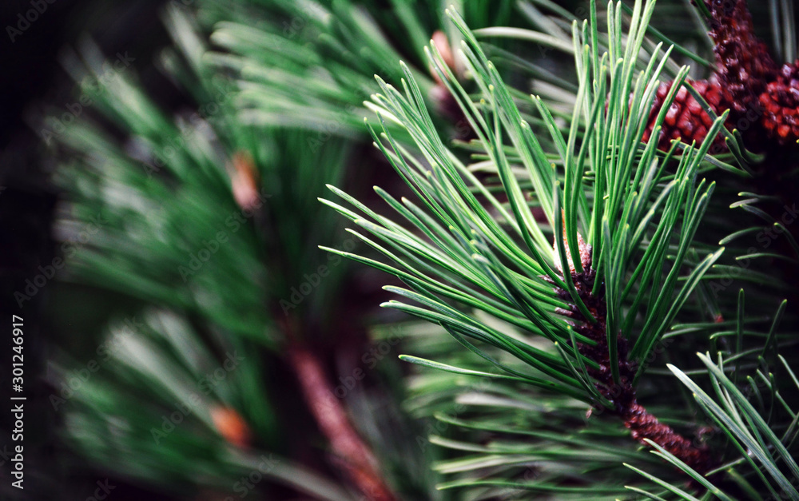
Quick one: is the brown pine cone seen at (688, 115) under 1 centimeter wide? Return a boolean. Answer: false
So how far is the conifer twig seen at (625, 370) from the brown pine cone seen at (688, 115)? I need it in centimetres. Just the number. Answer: 7.4
